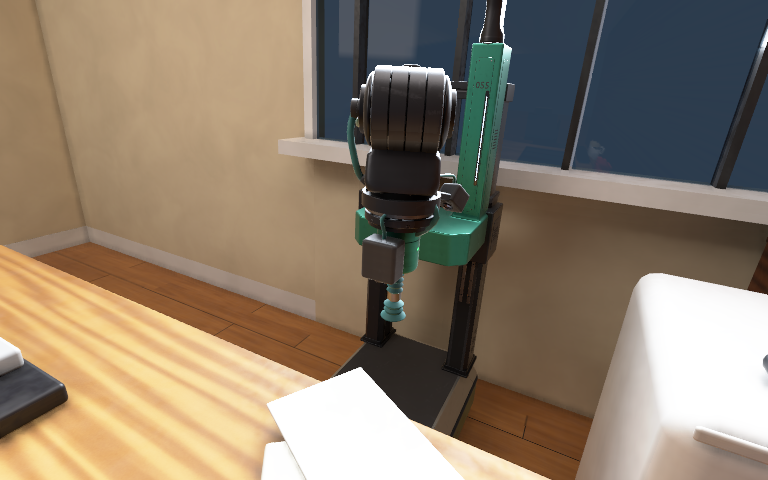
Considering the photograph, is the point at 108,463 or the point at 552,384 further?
the point at 552,384

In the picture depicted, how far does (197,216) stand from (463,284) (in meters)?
1.774

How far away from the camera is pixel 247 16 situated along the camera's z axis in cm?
180.7

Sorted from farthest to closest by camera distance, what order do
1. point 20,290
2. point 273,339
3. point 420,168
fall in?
point 273,339 → point 20,290 → point 420,168

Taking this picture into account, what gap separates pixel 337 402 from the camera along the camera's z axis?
0.578 meters

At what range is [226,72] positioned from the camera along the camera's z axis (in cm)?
195.9

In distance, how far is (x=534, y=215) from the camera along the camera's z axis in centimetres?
148.4

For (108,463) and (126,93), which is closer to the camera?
(108,463)

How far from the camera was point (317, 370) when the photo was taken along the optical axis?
1.804 meters

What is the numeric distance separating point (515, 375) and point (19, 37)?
348.7 centimetres

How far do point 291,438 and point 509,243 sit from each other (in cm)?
123.7

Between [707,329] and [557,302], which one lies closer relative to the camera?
[707,329]

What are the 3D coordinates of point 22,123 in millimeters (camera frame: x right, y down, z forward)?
(-2353, -758, 2564)

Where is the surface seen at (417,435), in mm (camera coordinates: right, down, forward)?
(45, 263, 529)

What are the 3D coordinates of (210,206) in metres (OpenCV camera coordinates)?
(-1.015, -0.196, 2.306)

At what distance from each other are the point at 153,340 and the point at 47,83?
2891 mm

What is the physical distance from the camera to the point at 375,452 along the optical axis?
50.1cm

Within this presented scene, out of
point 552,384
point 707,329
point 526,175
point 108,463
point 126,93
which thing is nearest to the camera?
point 108,463

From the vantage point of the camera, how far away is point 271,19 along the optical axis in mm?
1754

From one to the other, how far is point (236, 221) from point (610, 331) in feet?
6.258

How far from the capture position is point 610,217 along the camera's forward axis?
136.9cm

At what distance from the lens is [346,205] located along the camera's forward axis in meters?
1.863

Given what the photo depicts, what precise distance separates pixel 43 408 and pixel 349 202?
138.6 cm
